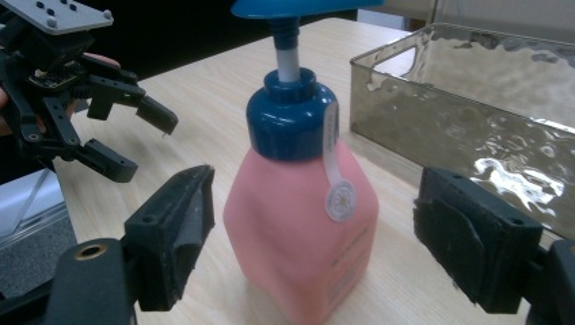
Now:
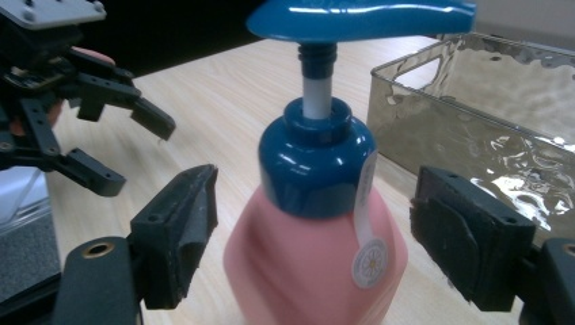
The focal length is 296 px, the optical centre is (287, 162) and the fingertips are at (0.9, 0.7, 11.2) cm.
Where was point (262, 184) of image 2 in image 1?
[252, 142]
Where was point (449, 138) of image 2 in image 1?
[428, 120]
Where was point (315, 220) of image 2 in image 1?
[293, 163]
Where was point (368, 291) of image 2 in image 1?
[341, 224]
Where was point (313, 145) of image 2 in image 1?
[288, 102]
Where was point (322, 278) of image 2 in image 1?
[301, 212]
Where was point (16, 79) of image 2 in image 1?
[39, 80]
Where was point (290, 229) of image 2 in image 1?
[275, 173]
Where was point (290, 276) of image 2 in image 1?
[277, 213]
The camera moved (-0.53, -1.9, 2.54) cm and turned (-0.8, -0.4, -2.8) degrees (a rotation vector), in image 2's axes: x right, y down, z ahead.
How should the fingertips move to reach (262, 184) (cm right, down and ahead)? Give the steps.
Match in image 1: (252, 142)
Lens distortion: small
Corrected for the turn = (252, 142) rotated by (0.8, 0.4, 2.8) degrees = (255, 136)
Shift in y = 136 - 184 = -48 px
Pixels from centre = 136 - 162 = -26 px
Depth = (focal length * move down - pixels from centre * move ahead) / shift = (296 * (-1.9) - (-26) * 2.54) / (-48) = (-562.4 - (-66.04)) / (-48) = -496.36 / (-48) = 10.3 cm
Right of the camera = (x - centre x) * depth / focal length = (262 - 287) * 10.3 / 296 = -0.9 cm
Down from the camera = (y - centre y) * depth / focal length = (184 - 162) * 10.3 / 296 = 0.8 cm
Offset = (right, down, depth) - fingertips = (-0.9, 0.8, 10.3) - (0.9, 0.7, 11.2) = (-1.8, 0.1, -0.9) cm
Would the fingertips close on that exact spot? yes
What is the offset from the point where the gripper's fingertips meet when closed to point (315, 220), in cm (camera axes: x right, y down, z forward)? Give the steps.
Match in image 1: (293, 163)
Lens distortion: small
Corrected for the turn = (293, 163) rotated by (0.8, 0.4, 2.8) degrees = (295, 159)
Shift in y = 159 - 220 = -61 px
Pixels from centre = 159 - 162 = -3 px
Depth = (focal length * move down - pixels from centre * move ahead) / shift = (296 * (-1.9) - (-3) * 2.54) / (-61) = (-562.4 - (-7.62)) / (-61) = -554.78 / (-61) = 9.1 cm
Right of the camera = (x - centre x) * depth / focal length = (315 - 287) * 9.1 / 296 = 0.9 cm
Down from the camera = (y - centre y) * depth / focal length = (220 - 162) * 9.1 / 296 = 1.8 cm
Offset = (right, down, depth) - fingertips = (0.9, 1.8, 9.1) - (0.9, 0.7, 11.2) = (0.0, 1.1, -2.1) cm
Would the fingertips close on that exact spot? yes
